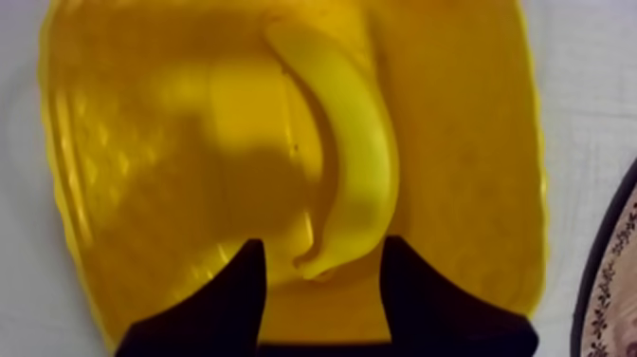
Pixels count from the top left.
(1) Of the spot at (x=557, y=134) and the yellow basket at (x=132, y=180), which is a longer way from the camera?
A. the spot at (x=557, y=134)
B. the yellow basket at (x=132, y=180)
Solution: A
(2) Find the depth of the spot at (x=344, y=17).
A. 8.5 inches
B. 1.8 inches
C. 18.3 inches
D. 3.9 inches
Solution: A
(3) Estimate depth: the spot at (x=107, y=84).
A. 10.5 inches
B. 6.3 inches
Solution: B
(4) How much distance separates the camera from the spot at (x=586, y=290)?
A. 20.9 inches
B. 2.2 inches
C. 4.7 inches
D. 9.9 inches
Solution: D
(5) Estimate the true distance between the spot at (x=107, y=84) and the yellow basket at (x=132, y=180).
A. 1.2 inches
B. 0.7 inches
C. 0.4 inches
D. 2.1 inches
Solution: D
